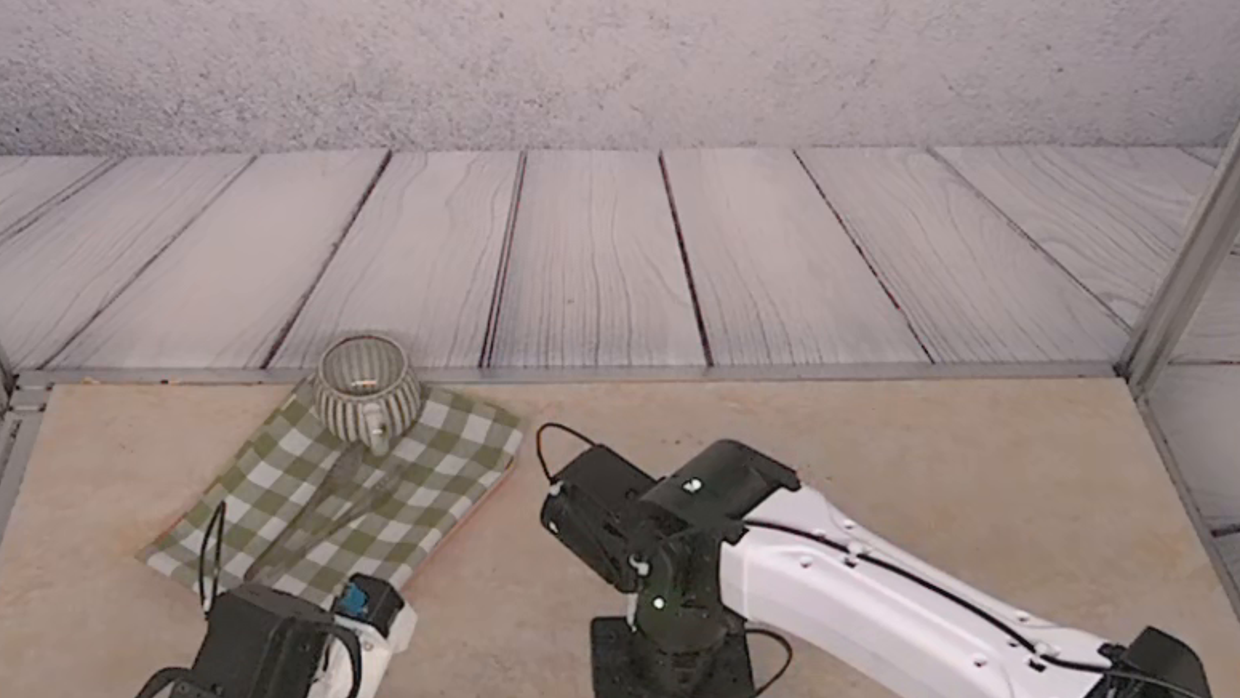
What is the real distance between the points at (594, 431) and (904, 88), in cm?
41.8
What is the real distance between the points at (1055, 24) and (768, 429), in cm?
43.0
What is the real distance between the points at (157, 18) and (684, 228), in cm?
50.2
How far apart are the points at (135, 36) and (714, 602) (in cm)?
69.4
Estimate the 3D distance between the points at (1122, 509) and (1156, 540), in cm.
4.4
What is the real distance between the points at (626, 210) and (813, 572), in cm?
61.9
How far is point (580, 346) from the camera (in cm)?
125.6
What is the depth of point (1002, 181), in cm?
111.2
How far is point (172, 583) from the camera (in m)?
1.055
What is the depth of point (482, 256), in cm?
116.9
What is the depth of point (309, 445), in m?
1.166
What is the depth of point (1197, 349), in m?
1.190
